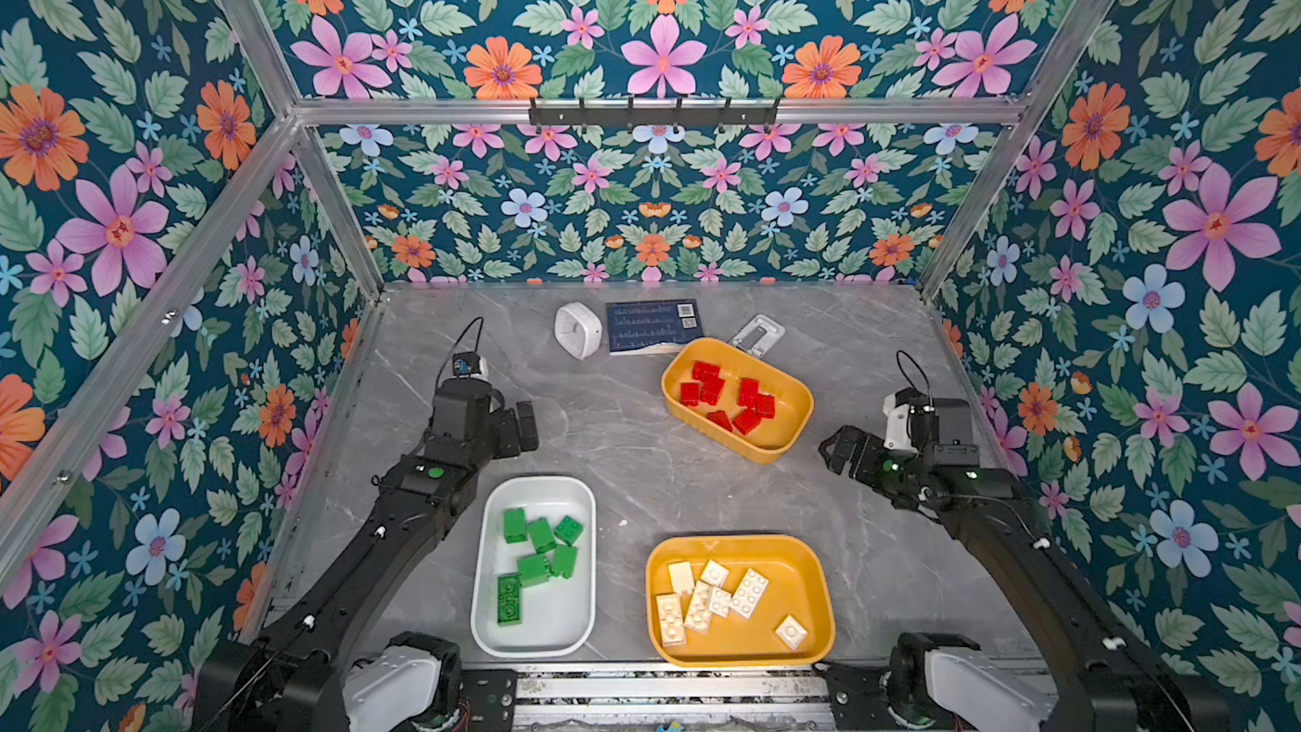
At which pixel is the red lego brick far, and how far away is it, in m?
(708, 375), 1.052 m
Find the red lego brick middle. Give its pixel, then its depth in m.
(748, 389), 1.035 m
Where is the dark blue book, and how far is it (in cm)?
(633, 327), 113.9 cm
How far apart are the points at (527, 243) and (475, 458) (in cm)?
60.9
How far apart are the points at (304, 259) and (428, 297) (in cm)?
25.1
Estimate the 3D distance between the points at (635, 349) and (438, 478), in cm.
56.3
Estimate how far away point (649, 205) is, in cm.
111.1
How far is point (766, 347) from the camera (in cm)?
110.4
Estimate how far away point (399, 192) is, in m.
1.086
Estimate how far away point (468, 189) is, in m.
1.079
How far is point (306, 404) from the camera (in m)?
1.030
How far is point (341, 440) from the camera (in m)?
1.013
